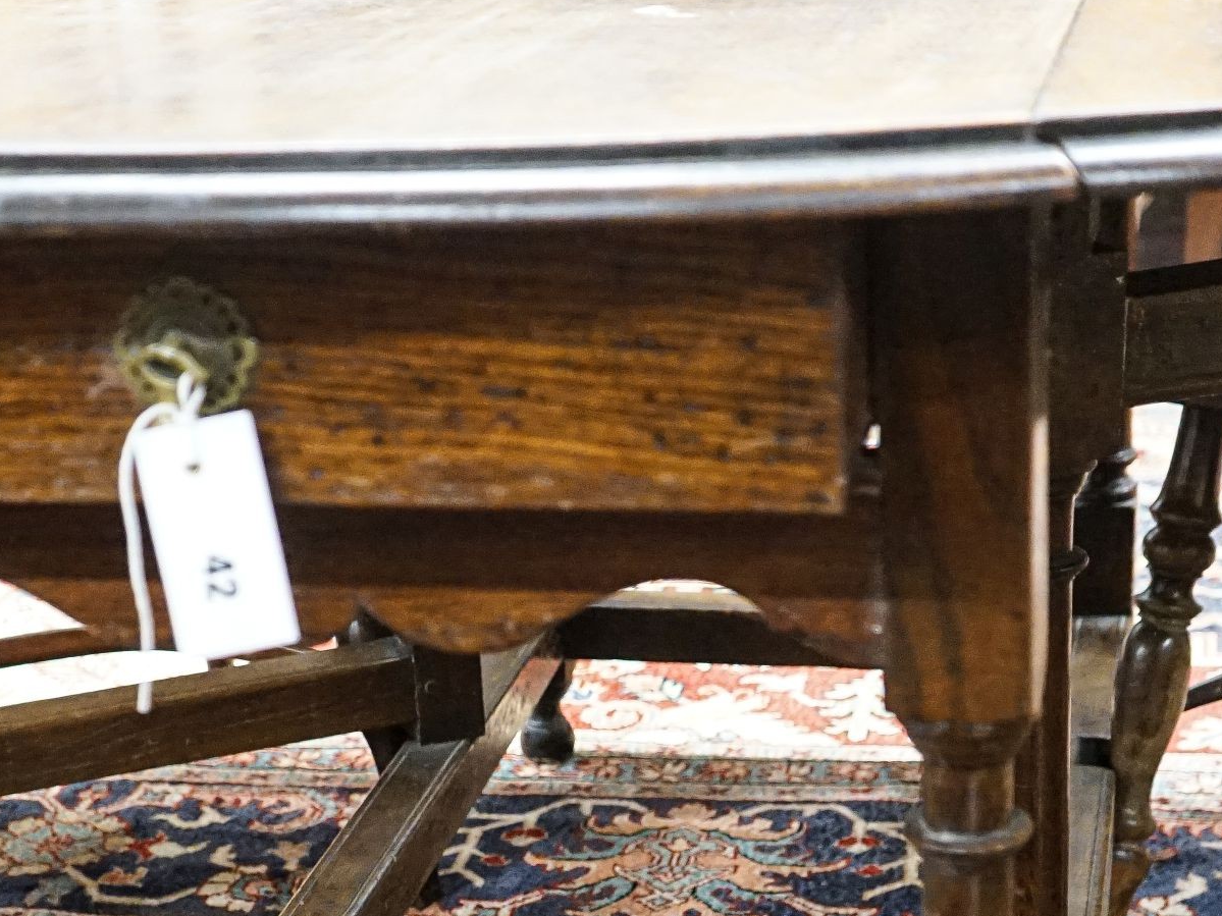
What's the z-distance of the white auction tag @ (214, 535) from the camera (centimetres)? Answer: about 121.5 centimetres
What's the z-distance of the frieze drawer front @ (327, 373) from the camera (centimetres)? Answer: about 119.7 centimetres
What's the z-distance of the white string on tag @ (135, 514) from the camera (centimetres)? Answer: about 121.9 centimetres
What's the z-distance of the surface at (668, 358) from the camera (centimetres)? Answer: about 116.8 centimetres
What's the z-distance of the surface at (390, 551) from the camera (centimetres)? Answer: about 126.7 centimetres
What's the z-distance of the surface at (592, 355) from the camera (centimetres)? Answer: about 117.4 centimetres
